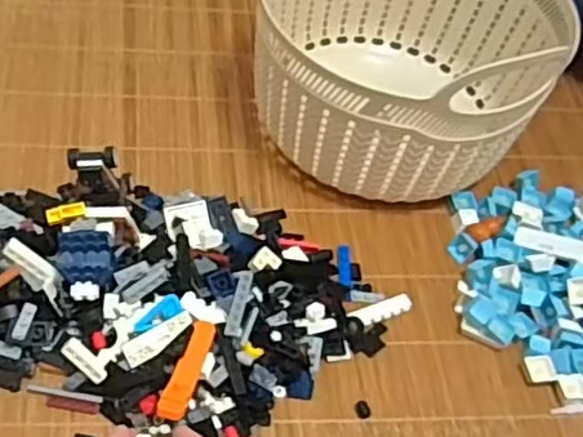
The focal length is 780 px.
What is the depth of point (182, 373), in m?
0.472
